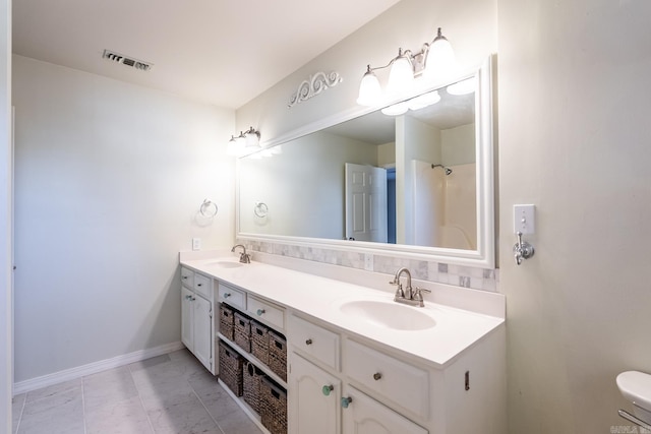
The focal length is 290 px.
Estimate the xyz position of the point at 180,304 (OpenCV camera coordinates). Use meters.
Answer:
(-1.35, 0.82, 2.75)

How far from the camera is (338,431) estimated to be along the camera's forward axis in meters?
1.16

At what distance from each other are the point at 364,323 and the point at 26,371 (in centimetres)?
256

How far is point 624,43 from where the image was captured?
0.94 m

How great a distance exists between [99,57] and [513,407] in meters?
3.17

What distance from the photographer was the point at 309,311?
1.30 m

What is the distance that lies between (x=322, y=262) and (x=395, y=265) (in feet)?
1.99

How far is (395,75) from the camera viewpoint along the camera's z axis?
1471 mm

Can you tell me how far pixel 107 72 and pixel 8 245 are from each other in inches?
73.4

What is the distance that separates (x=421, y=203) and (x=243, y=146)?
6.27 feet

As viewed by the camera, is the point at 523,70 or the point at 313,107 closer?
the point at 523,70

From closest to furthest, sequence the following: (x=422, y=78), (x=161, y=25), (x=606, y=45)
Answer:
(x=606, y=45), (x=422, y=78), (x=161, y=25)

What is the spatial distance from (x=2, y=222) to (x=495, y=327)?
1839 millimetres

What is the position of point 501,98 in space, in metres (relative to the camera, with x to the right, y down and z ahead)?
(0.73, -0.49, 1.22)

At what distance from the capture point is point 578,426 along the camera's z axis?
103 cm

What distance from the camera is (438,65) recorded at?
1.32m

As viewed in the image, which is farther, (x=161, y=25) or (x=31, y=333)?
(x=31, y=333)

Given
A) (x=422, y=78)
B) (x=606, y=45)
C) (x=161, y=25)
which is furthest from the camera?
(x=161, y=25)

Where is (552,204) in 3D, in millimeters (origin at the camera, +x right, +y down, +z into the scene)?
(843, -45, 1093)

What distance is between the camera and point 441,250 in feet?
4.64

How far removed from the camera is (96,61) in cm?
215

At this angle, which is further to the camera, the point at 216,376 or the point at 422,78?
the point at 216,376

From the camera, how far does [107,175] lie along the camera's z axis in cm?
240
